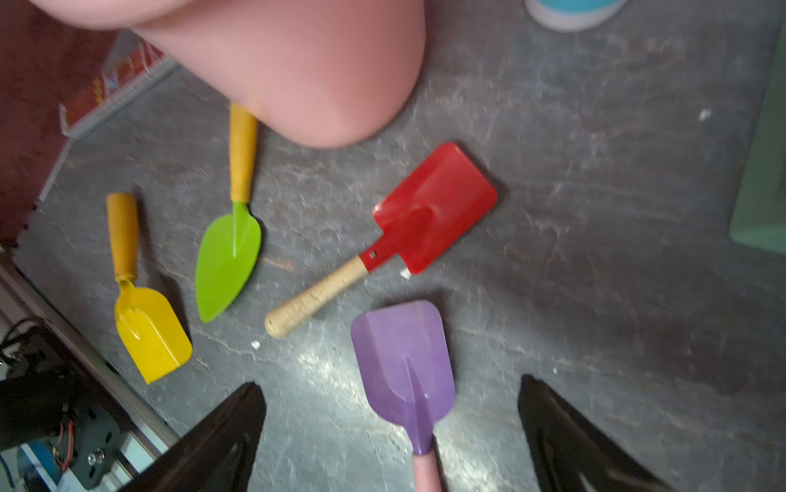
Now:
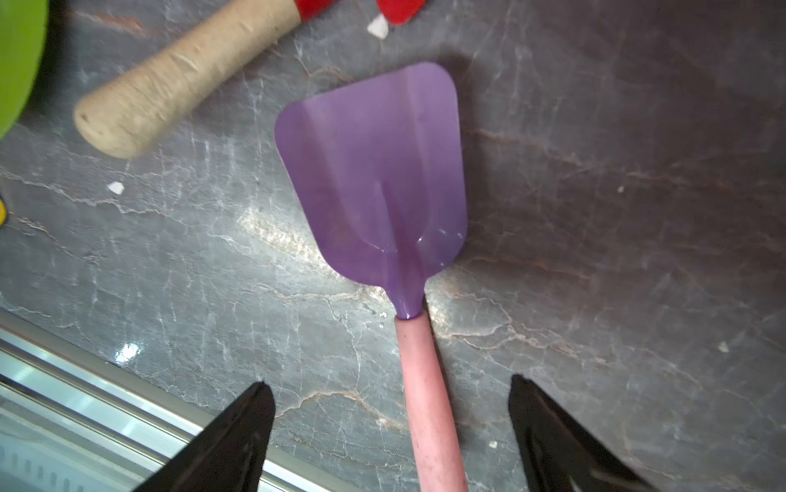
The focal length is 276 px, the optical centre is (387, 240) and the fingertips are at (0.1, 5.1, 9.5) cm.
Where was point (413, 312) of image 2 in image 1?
[424, 449]
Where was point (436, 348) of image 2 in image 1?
[442, 485]
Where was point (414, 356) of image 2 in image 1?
[424, 487]
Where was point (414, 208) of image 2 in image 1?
[423, 374]
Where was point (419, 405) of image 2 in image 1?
out of view
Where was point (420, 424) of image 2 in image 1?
out of view
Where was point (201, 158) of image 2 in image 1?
[306, 331]
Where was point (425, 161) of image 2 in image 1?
[428, 346]
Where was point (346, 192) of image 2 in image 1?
[384, 360]
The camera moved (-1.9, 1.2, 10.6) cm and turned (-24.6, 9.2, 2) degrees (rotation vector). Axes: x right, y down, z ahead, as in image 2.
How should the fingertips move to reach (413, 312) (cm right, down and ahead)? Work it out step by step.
Same point in image 1: (424, 449)
Lens distortion: small
With the camera's turn undone = (424, 449) rotated by (24.6, -9.2, -2) degrees = (380, 300)
Shift in x = 380 - 413 = -33 px
Pixels from centre = 380 - 387 = -7 px
Depth = (focal length · move right - pixels from centre · move ahead) / shift = (276 · (-1.9) - (-7) · 10.6) / (-33) = (-524.4 - (-74.2)) / (-33) = -450.2 / (-33) = 13.6 cm
Right of the camera ≈ 1.3 cm
Down from the camera ≈ 3.3 cm
From the fingertips = (right, down, depth) - fingertips = (1.3, 3.3, 13.6) - (0.1, 5.1, 9.5) = (1.2, -1.8, 4.1) cm
If I closed now, would that point be between the fingertips? no
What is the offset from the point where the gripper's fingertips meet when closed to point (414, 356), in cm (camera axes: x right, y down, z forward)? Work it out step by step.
Same point in image 1: (424, 487)
Lens distortion: small
With the camera's turn undone = (424, 487) rotated by (24.6, -9.2, -2) degrees = (381, 324)
Shift in x = 381 - 414 = -33 px
Pixels from centre = 381 - 387 = -6 px
Depth = (focal length · move right - pixels from centre · move ahead) / shift = (276 · (-1.9) - (-6) · 10.6) / (-33) = (-524.4 - (-63.6)) / (-33) = -460.8 / (-33) = 14.0 cm
Right of the camera ≈ 1.4 cm
Down from the camera ≈ 5.4 cm
From the fingertips = (right, down, depth) - fingertips = (1.4, 5.4, 14.0) - (0.1, 5.1, 9.5) = (1.3, 0.3, 4.5) cm
If I closed now, would that point be between the fingertips? no
